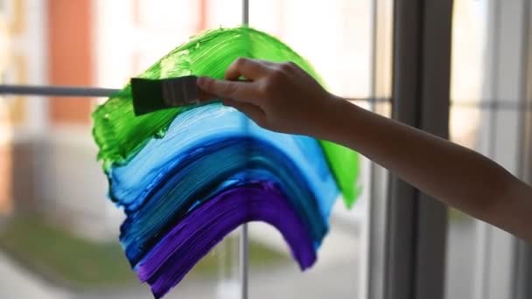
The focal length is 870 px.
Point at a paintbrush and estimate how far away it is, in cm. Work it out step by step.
Location: (164, 93)
Edges: (133, 97), (199, 90)
Span in pixels = √((199 − 133)² + (97 − 90)²) = 66 px
True span ≈ 6.5 cm
Distance = focal length × true span / span in pixels = 870 × 6.5 / 66 = 85.7 cm
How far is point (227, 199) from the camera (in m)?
0.967
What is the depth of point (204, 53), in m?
0.915
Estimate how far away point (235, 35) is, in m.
0.949
